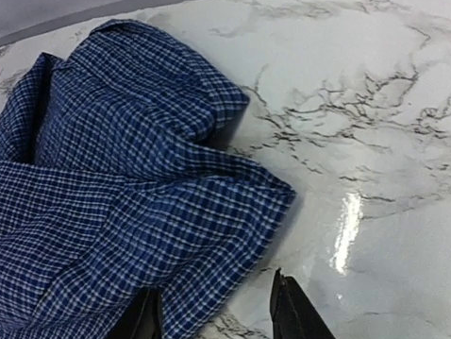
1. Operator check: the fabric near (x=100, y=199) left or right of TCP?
Left.
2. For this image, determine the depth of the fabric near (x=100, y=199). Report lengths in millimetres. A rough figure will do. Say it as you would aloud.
One hundred eighty-five millimetres.
